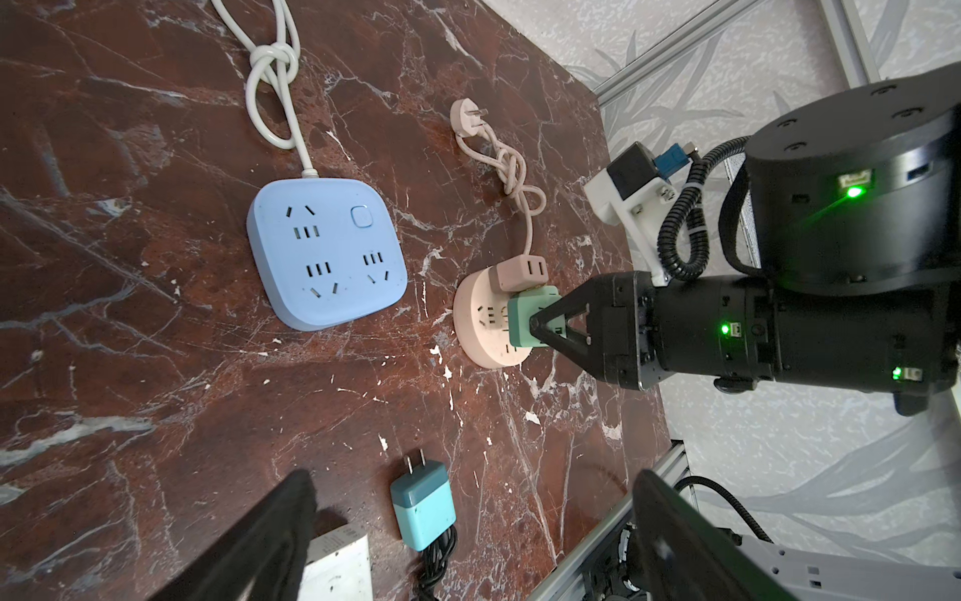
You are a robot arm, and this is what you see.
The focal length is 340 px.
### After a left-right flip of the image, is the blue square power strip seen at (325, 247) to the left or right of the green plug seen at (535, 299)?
right

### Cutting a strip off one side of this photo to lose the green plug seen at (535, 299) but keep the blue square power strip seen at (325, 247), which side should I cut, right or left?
right

